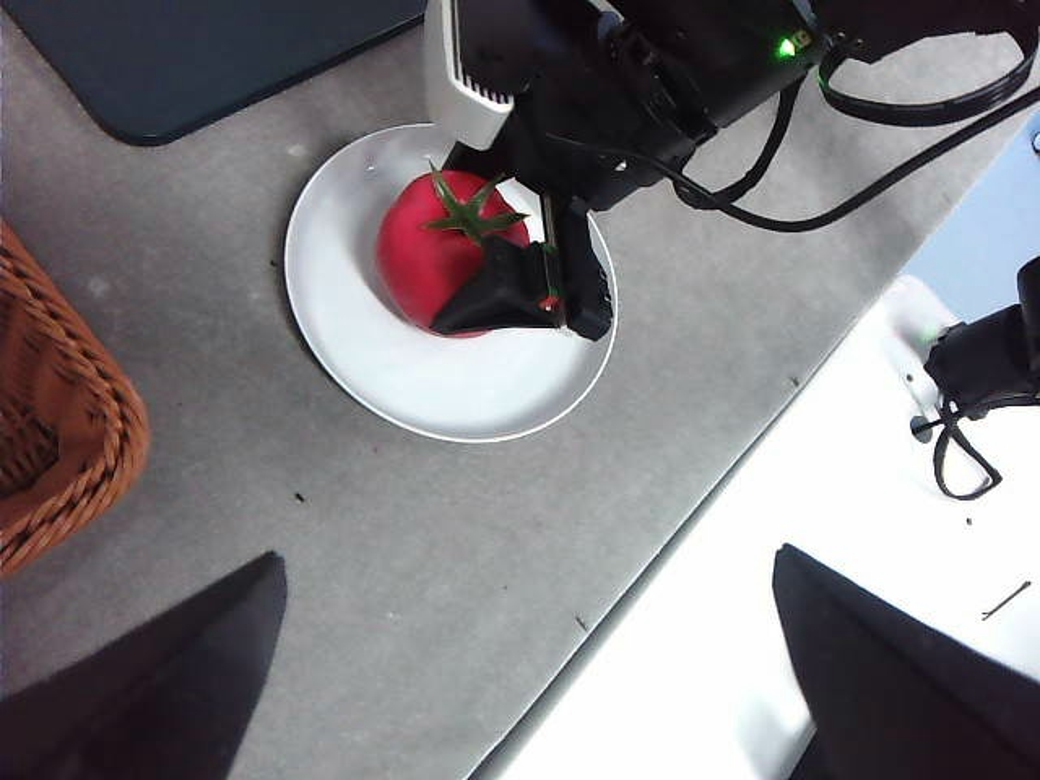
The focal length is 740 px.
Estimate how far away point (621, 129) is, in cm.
28.5
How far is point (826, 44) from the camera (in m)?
0.243
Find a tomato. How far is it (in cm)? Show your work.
Pixel: (428, 251)
Edge pixels: (386, 286), (496, 190)
Apparent size = sqrt((496 - 386)^2 + (286 - 190)^2) = 146 px
Real size ≈ 7.3 cm
Distance = focal length * real size / apparent size = 740 * 7.3 / 146 = 37.0 cm
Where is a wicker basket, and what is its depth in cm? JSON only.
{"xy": [73, 423], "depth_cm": 29.7}
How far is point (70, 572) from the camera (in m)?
0.315
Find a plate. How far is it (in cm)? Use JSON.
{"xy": [499, 385], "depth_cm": 40.8}
